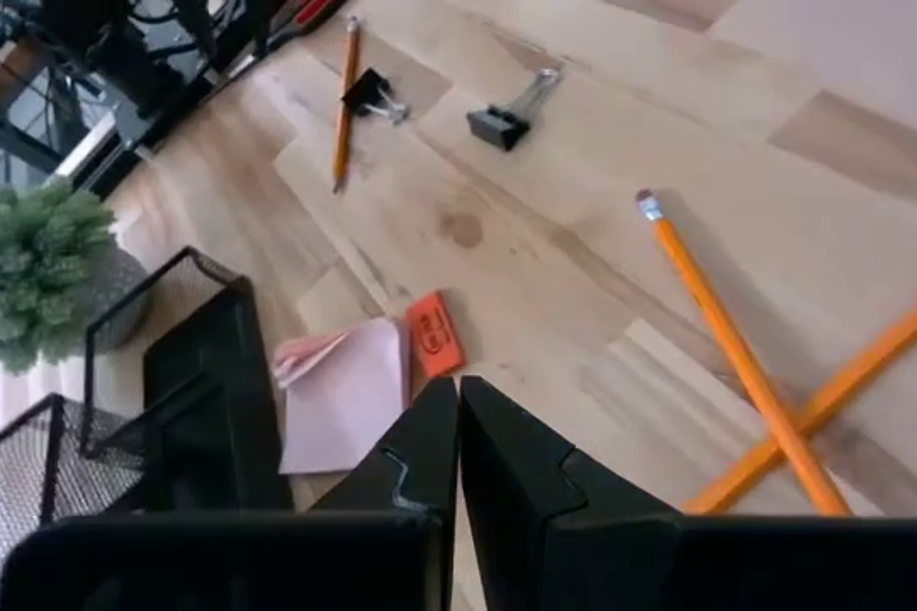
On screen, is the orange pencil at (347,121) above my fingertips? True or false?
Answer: True.
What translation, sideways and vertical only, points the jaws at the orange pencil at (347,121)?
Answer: 63 mm to the left; 48 mm up.
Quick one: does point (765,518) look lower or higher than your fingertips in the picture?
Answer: Lower.
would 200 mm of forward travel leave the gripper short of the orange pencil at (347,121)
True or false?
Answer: True.
